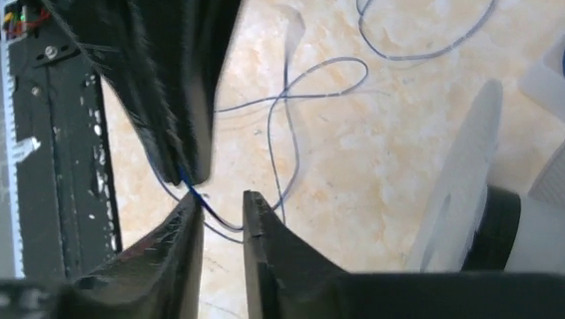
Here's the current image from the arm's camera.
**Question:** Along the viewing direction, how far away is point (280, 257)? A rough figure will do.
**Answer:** approximately 9 cm

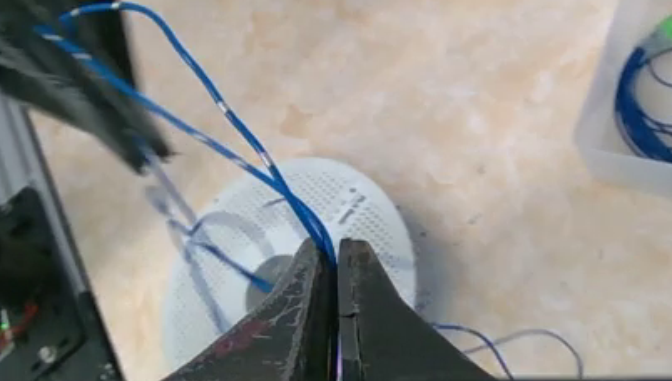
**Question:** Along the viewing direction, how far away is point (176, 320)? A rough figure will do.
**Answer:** approximately 53 cm

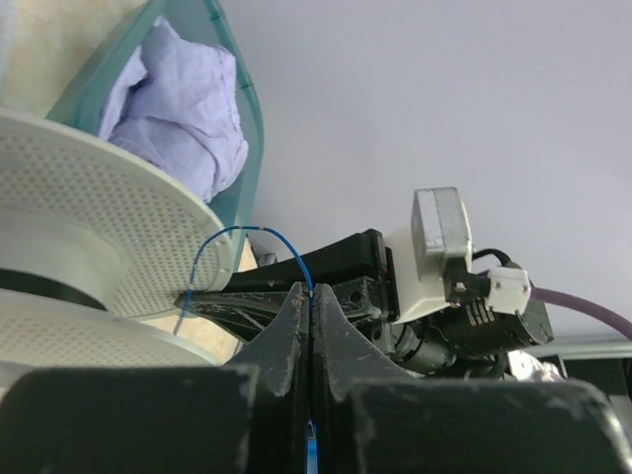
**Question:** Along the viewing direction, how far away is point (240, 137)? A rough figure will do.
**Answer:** approximately 50 cm

